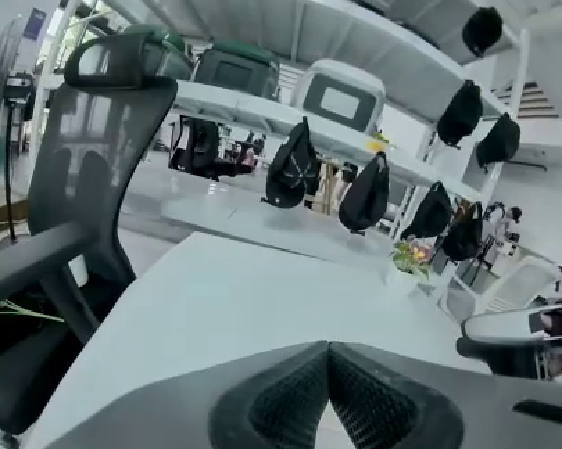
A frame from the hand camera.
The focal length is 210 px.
How much deeper does pixel (312,204) sit in the image than pixel (176,247)? I need it in millimeters. 2251 mm.
Compute the norm of the vector from pixel (176,363) to pixel (364,97). I need it in millimeters. 830 mm.
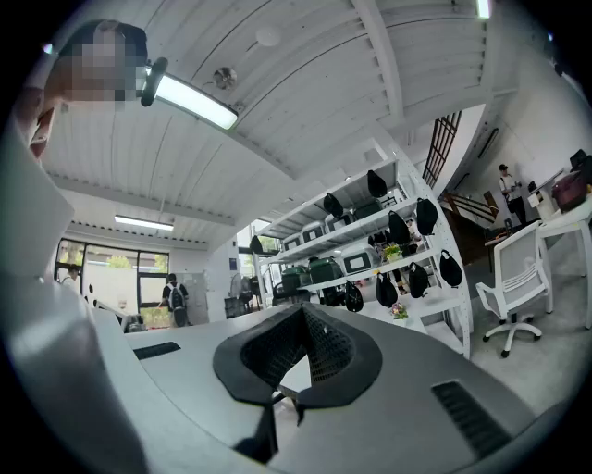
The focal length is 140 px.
How much deeper does pixel (231,205) sit in the image than pixel (317,268)? I need it in millimeters. 1383 mm.
Compute the norm of the vector from pixel (418,298) to pixel (336,140). I need it in millimeters. 2300 mm.
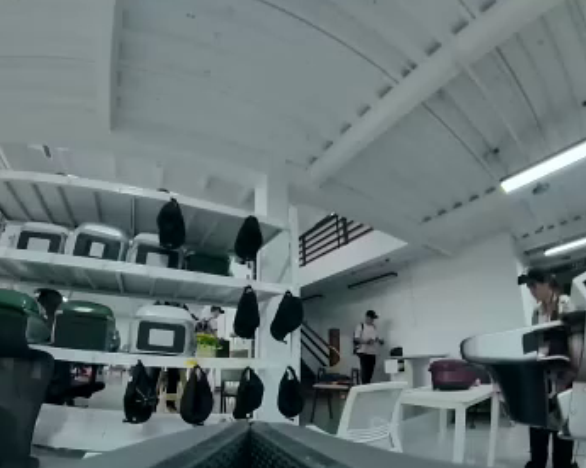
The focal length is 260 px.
Compute the norm of the vector from pixel (87,270) to pixel (38,348). I need it in millimeters. 423 mm.
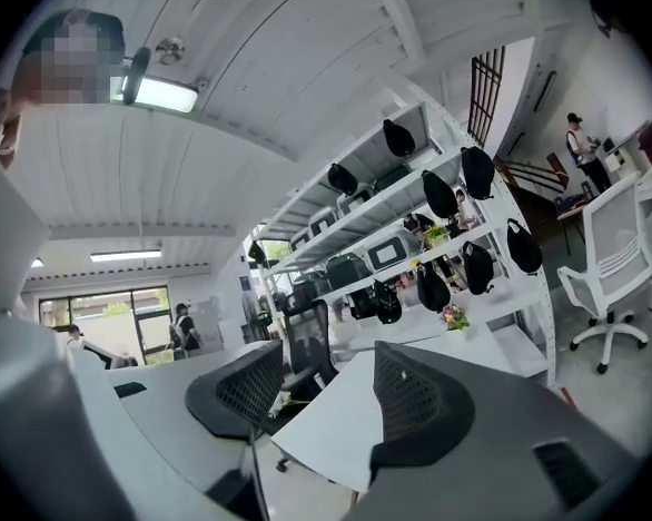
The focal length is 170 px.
Compute the norm of the vector from pixel (430,257) to pixel (197,209). I need it in millimeters. 3049 mm.
